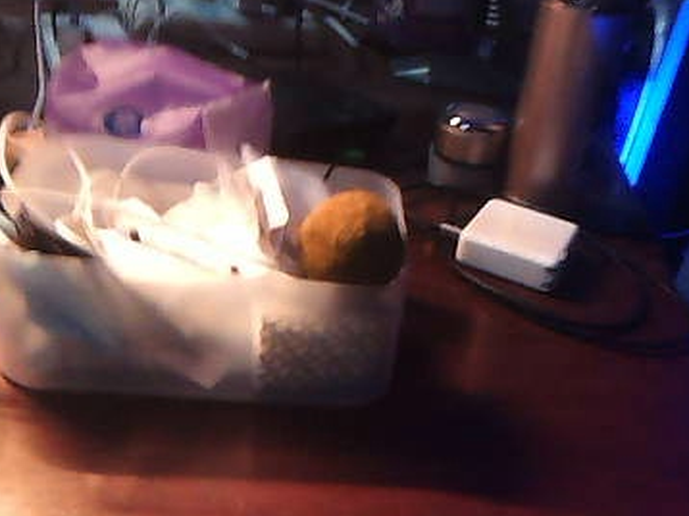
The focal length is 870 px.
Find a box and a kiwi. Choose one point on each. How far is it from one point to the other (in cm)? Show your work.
Box: pixel (183, 343), depth ≈ 47.2 cm
Kiwi: pixel (349, 239), depth ≈ 46.2 cm
Gap across the image ≈ 10.6 cm
Depth gap = 47.2 − 46.2 = 1.0 cm
Total distance = √(gap across the image² + depth gap²) = √(10.6² + 1.0²) = 10.6 cm
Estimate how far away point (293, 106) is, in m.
0.788
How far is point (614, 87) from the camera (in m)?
0.708
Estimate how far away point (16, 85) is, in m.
0.783
